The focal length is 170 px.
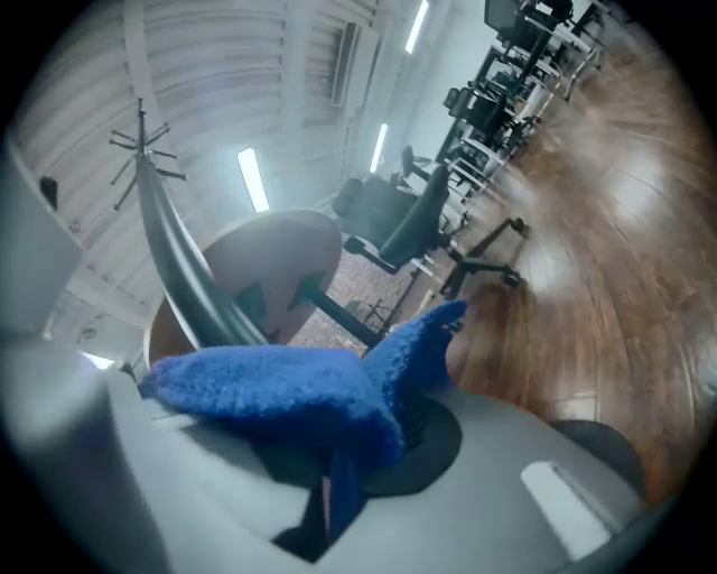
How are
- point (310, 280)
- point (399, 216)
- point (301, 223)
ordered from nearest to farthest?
point (301, 223) < point (310, 280) < point (399, 216)

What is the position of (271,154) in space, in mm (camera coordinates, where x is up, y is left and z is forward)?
(2052, 1432, 2105)

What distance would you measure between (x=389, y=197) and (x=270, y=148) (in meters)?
2.342

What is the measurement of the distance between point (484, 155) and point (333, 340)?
5.528 m

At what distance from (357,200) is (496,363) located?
1359 millimetres

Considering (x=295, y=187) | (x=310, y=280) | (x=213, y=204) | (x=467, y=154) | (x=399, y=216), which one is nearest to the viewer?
(x=310, y=280)

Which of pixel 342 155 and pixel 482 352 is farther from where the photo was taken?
pixel 342 155

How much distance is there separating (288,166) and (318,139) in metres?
0.842

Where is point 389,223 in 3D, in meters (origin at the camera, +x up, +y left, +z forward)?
(0.418, -0.191, 1.136)

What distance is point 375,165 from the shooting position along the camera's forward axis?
376.6 cm

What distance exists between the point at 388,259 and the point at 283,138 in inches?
112.02

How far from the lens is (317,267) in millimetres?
816

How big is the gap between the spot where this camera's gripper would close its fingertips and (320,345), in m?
2.738

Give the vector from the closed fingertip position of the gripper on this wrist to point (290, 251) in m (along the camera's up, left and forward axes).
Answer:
(0.161, 0.236, 0.440)

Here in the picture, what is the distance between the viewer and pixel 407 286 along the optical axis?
11.498ft

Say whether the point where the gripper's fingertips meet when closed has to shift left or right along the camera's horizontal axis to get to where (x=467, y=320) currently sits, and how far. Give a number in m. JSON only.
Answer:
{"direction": "right", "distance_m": 0.543}

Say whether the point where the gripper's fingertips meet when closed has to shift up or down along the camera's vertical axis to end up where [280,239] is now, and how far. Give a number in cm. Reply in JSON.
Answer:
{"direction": "up", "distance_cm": 18.3}

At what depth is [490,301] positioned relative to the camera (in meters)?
0.690

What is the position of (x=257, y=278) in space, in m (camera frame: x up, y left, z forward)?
(0.015, 0.323, 0.471)

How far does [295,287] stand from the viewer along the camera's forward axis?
74.0cm

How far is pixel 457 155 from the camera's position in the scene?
3480 mm

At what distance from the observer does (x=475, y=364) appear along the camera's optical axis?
20.50 inches

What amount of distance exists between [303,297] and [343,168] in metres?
3.914

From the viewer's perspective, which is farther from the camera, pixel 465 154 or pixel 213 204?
pixel 465 154

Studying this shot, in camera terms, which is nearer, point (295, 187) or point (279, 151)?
point (279, 151)

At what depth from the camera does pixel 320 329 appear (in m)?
2.714

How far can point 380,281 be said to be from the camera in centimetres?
341.8
